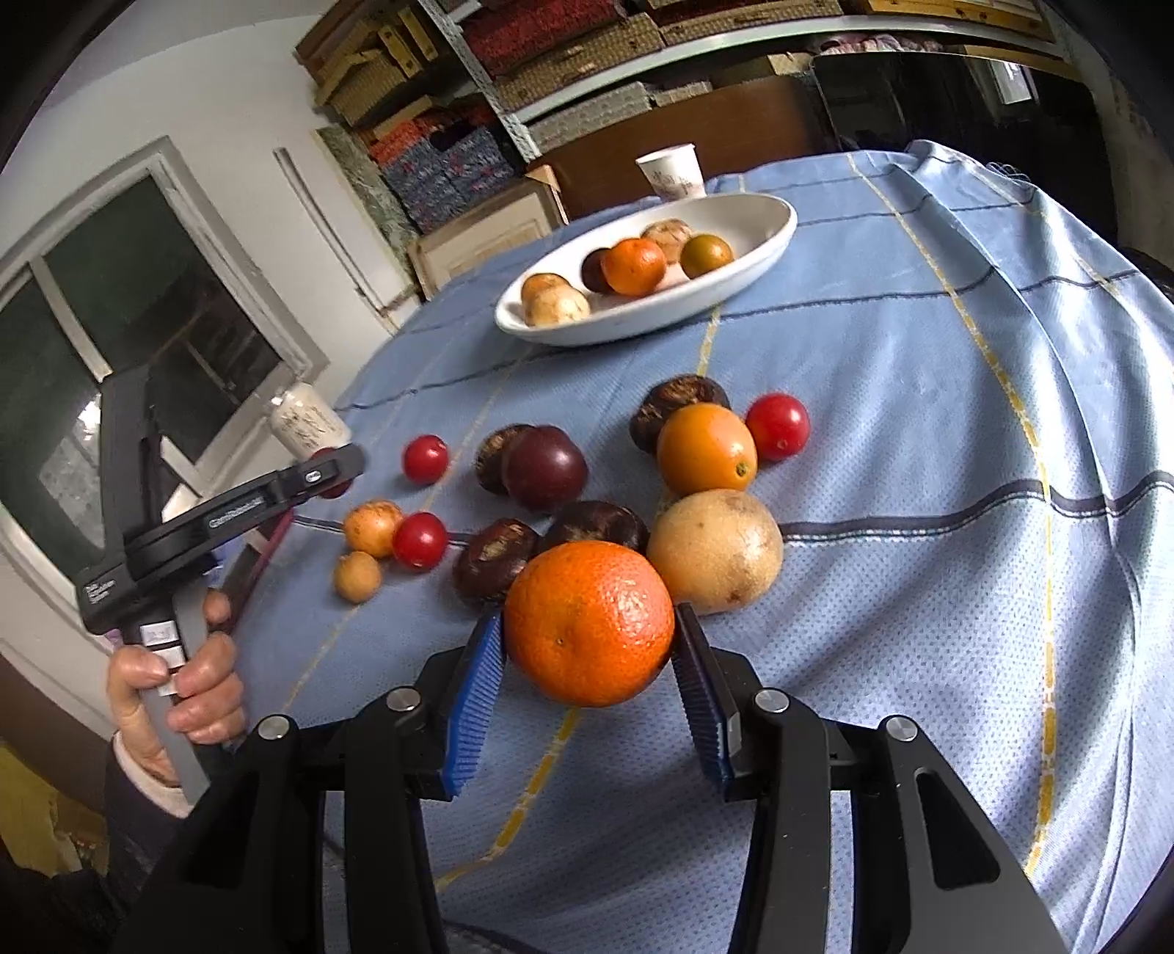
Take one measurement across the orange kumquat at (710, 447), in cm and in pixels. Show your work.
Real size ~ 3.6 cm
Endpoints: (656, 455), (753, 442)
Apparent size = sqrt((753 - 656)**2 + (455 - 442)**2) = 98 px
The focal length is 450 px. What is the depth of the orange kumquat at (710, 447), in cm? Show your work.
Depth = focal length * real size / apparent size = 450 * 3.6 / 98 = 16.5 cm
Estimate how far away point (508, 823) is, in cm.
11.2
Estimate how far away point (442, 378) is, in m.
0.406
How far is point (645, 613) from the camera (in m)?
0.106
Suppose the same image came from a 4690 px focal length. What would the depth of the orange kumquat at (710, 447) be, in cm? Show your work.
Depth = focal length * real size / apparent size = 4690 * 3.6 / 98 = 172.3 cm
